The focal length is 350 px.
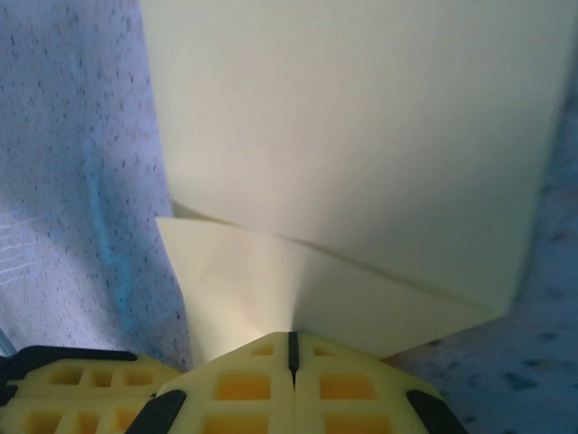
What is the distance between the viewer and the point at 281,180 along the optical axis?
84mm

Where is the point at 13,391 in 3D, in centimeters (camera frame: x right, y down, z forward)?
(-8.6, 5.3, 10.9)

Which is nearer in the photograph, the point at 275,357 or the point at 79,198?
the point at 275,357

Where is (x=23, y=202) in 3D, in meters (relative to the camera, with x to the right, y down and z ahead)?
(-0.175, -0.012, 0.230)

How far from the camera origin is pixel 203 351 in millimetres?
127

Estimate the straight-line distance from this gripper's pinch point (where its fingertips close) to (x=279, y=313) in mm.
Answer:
11

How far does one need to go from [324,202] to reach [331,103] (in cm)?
2.1

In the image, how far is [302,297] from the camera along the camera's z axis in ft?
0.289

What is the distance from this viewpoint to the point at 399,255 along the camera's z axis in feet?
0.227

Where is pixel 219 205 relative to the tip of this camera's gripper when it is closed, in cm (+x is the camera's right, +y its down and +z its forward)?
(-2.1, -3.9, 0.8)

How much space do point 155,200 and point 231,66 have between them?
5.8cm

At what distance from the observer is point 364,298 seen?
0.077m

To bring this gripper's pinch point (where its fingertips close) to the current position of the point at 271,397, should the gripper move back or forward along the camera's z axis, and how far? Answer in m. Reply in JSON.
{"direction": "back", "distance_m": 0.032}

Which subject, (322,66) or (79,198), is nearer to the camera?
(322,66)

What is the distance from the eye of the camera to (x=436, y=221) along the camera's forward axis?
0.207ft

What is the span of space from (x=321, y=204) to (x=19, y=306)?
1.202 ft

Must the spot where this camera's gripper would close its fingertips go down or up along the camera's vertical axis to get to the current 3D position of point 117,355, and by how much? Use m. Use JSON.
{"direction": "down", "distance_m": 0.018}

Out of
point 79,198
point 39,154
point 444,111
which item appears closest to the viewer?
point 444,111

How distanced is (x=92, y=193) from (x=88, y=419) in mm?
91

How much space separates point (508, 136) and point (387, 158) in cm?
2.0

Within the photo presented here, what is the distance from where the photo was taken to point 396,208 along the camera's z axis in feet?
0.222

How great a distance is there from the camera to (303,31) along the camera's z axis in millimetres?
70

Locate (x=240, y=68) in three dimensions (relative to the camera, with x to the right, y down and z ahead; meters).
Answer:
(-0.012, -0.036, 0.083)

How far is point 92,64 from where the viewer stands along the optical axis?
12.7 centimetres

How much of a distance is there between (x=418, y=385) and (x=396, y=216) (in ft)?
0.102

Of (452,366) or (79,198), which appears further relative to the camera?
(79,198)

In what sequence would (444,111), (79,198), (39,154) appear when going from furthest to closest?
1. (39,154)
2. (79,198)
3. (444,111)
